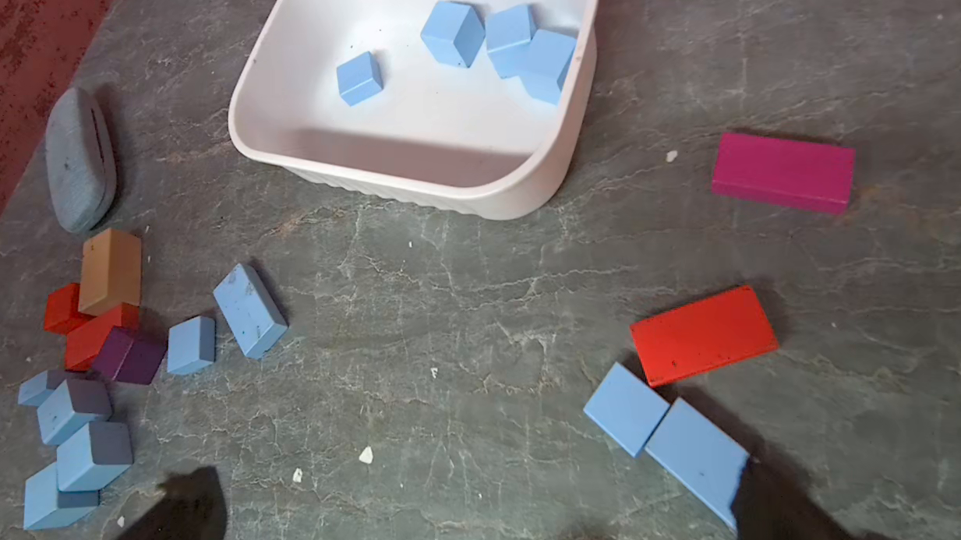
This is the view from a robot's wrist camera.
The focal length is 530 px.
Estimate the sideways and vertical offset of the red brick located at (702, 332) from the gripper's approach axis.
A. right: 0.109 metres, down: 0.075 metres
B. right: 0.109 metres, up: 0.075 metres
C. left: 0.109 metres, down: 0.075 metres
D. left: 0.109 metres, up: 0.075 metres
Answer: A. right: 0.109 metres, down: 0.075 metres
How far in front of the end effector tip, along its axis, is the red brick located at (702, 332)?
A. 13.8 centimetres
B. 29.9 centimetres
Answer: A. 13.8 centimetres
